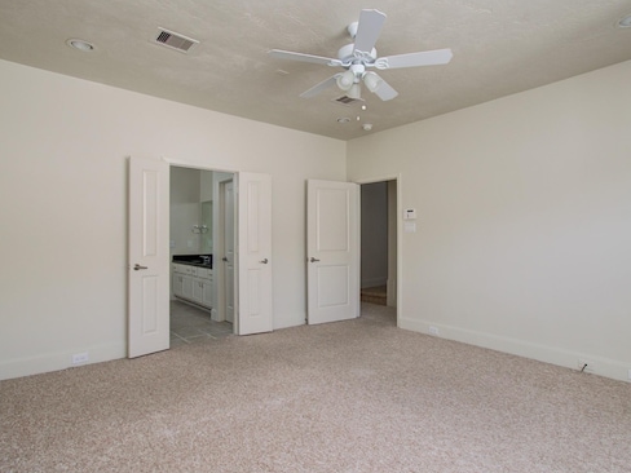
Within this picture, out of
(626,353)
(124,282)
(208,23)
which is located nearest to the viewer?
(208,23)

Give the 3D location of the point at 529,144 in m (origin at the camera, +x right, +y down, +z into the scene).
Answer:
(2.26, -0.97, 3.92)

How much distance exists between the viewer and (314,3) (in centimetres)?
247

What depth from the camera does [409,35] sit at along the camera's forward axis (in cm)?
283

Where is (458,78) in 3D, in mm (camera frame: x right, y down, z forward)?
(1375, -1521, 3596)

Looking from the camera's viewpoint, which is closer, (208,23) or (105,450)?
(105,450)

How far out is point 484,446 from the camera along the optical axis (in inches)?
90.7

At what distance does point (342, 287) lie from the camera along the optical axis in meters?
5.76

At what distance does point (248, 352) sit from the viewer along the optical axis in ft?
13.9

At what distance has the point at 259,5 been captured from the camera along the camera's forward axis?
2531mm

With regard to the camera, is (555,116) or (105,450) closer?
(105,450)

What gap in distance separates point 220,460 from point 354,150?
471cm

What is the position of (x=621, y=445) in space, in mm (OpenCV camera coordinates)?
(1892, 1291, 2285)

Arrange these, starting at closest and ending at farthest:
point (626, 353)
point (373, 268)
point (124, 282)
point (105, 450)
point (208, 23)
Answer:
point (105, 450)
point (208, 23)
point (626, 353)
point (124, 282)
point (373, 268)

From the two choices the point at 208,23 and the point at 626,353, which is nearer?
the point at 208,23

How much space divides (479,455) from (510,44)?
9.74 ft

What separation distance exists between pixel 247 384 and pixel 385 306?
400cm

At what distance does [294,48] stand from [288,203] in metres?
2.61

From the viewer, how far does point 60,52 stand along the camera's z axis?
3.28 meters

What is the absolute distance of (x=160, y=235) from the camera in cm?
424

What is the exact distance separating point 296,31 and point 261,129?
243 centimetres

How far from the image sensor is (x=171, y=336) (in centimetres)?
493

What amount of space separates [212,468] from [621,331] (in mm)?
3509
